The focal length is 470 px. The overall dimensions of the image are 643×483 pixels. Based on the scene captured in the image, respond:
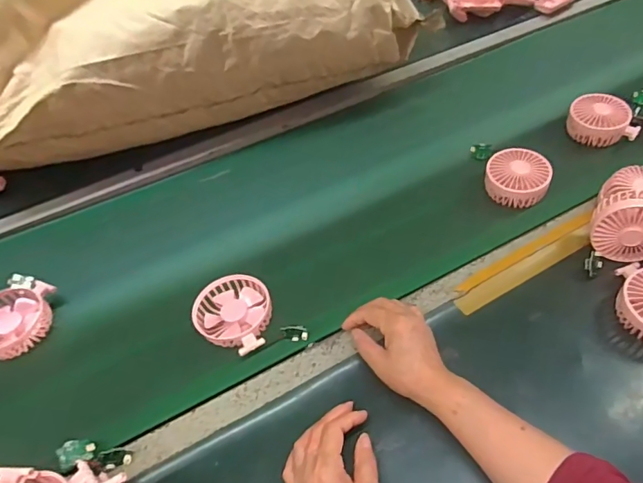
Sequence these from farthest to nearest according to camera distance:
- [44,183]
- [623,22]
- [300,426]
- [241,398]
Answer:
[623,22] → [44,183] → [241,398] → [300,426]

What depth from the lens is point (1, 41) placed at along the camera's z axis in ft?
2.376

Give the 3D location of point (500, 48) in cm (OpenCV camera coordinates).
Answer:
(35.5, -37.7, 91.3)

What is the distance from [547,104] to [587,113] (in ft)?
0.283

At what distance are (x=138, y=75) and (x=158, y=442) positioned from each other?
0.515 m

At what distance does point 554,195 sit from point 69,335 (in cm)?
68.9

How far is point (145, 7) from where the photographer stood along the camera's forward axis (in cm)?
73.1

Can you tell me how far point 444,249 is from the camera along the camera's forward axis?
2.030ft

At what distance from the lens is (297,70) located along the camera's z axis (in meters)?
0.808

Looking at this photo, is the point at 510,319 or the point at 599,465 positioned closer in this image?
the point at 599,465

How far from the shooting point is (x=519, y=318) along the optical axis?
0.523 m

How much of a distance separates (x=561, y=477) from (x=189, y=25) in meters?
0.743

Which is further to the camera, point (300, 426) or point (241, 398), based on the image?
point (241, 398)

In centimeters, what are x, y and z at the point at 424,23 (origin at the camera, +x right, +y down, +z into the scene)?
(17.8, -36.2, 80.2)

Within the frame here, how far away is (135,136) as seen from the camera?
79.4 cm

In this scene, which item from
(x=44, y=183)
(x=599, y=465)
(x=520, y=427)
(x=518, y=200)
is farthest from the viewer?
(x=44, y=183)

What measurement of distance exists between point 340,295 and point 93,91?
464mm

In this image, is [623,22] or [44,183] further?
[623,22]

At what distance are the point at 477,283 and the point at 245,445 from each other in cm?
32.6

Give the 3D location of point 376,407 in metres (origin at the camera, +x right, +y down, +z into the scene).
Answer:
(0.060, 0.178, 0.485)

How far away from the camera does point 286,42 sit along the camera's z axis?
77.0 centimetres

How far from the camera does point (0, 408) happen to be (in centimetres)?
59.7

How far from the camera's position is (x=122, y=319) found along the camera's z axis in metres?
0.654
